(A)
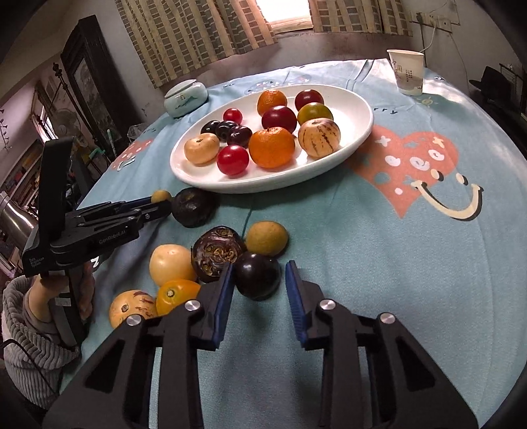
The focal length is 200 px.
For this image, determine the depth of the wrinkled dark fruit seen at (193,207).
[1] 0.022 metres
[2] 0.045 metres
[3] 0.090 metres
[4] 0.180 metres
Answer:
4
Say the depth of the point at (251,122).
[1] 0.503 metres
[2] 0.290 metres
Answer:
2
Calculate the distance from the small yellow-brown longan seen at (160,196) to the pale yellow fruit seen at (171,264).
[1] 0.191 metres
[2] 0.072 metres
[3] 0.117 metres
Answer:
3
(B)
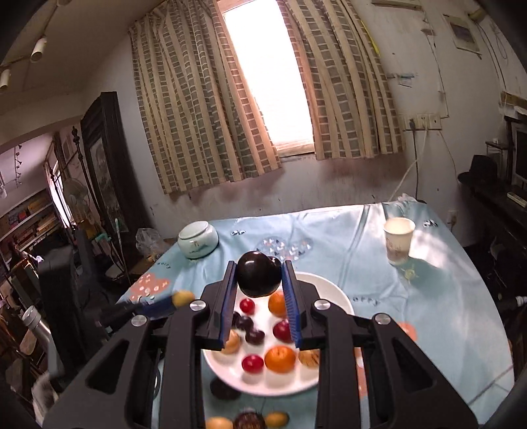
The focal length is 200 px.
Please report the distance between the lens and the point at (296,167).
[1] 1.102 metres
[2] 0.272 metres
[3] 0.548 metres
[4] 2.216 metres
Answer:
1
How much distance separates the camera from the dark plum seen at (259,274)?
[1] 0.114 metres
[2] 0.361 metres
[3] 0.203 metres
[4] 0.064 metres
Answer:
1
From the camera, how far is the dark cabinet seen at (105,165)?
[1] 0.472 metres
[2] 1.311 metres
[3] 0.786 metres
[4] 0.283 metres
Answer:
2
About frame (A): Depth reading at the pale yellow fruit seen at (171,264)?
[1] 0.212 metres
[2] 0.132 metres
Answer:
2
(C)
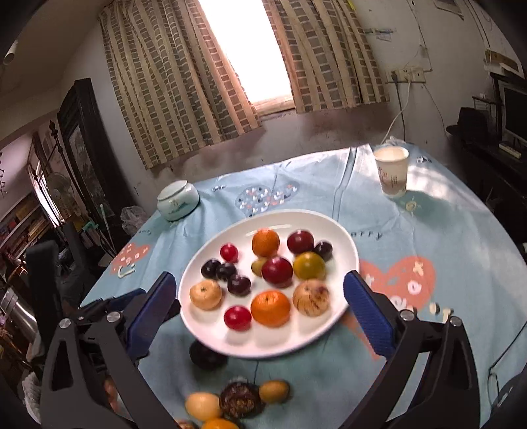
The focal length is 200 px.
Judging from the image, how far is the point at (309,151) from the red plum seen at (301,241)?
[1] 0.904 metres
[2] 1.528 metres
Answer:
1
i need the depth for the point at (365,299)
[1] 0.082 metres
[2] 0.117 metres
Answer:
1
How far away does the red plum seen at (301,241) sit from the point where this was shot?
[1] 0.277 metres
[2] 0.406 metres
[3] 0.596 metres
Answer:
1
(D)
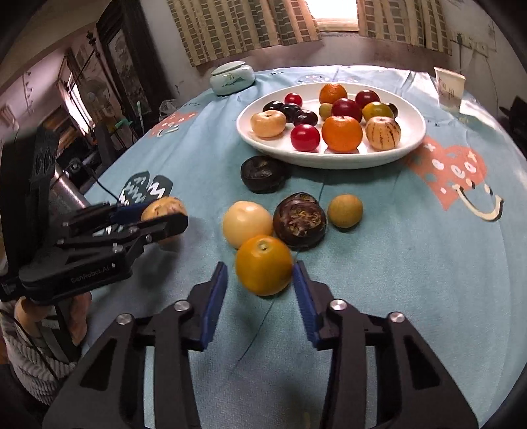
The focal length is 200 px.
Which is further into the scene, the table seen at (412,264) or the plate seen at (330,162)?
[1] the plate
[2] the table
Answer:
1
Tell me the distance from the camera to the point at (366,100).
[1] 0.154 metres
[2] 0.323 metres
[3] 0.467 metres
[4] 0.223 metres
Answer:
4
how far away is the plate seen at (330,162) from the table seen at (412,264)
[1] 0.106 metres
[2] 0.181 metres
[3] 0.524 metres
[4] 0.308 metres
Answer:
1
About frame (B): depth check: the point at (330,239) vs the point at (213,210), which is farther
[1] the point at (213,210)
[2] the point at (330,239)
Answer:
1
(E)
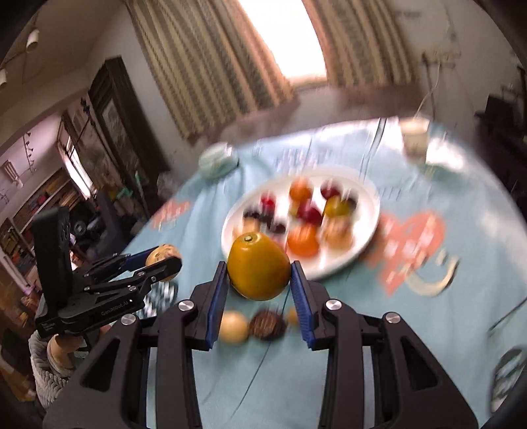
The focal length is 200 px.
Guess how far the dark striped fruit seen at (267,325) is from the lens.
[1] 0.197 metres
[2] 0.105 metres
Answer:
1
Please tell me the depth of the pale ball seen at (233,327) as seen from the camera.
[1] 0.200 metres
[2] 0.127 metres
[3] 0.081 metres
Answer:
1
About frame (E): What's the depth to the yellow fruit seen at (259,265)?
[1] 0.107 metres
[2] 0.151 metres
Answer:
1
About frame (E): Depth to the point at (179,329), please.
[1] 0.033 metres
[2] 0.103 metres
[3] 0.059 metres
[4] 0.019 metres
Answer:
3
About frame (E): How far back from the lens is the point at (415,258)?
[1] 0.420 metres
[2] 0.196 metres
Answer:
2
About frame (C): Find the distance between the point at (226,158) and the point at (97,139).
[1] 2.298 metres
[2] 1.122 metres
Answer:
2
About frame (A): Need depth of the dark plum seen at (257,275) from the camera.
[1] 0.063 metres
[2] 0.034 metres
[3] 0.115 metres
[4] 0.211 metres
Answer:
3
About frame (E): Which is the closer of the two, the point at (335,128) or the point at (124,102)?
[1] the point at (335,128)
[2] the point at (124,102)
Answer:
1
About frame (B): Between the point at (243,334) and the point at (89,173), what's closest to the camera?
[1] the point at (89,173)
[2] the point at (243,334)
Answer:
2
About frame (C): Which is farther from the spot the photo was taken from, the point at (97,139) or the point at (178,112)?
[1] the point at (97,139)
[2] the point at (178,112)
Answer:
1
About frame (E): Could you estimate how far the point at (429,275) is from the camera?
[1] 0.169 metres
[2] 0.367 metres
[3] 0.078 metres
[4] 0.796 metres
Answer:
1
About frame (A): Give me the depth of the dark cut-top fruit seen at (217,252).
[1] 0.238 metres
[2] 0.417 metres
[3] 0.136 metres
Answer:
3
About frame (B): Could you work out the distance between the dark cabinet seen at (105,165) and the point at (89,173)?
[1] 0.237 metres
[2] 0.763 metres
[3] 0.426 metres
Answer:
3
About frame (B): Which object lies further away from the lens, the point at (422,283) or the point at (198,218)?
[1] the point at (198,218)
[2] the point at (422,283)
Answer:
1
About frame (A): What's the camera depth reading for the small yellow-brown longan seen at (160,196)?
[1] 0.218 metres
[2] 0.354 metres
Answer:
1
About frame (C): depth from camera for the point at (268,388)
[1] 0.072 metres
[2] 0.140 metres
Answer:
2
